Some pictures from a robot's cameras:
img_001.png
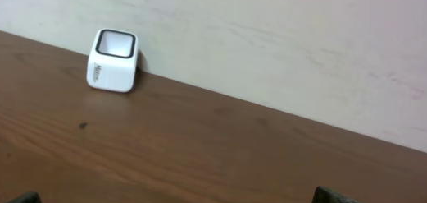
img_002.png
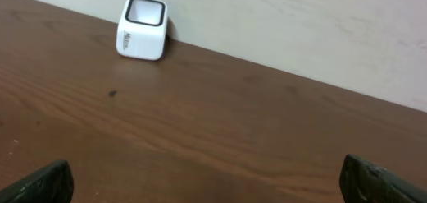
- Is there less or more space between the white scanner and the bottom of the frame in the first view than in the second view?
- Less
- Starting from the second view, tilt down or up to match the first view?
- Up
